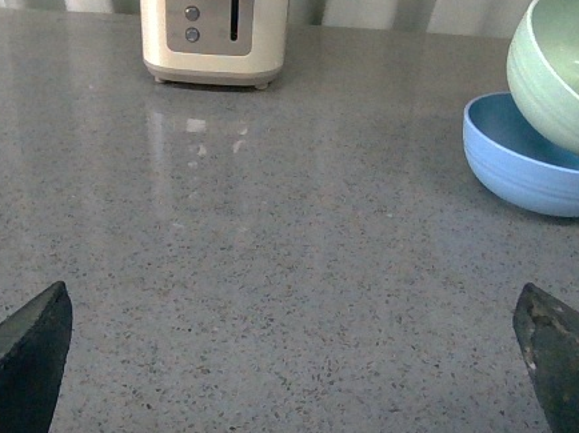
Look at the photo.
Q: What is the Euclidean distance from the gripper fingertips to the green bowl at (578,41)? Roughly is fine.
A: Approximately 17 in
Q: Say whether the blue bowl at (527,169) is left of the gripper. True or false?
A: False
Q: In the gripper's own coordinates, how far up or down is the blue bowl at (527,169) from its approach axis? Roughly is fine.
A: 4 in down
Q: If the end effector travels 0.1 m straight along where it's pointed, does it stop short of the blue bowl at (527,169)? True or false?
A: True
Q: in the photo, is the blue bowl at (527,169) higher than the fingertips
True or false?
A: True
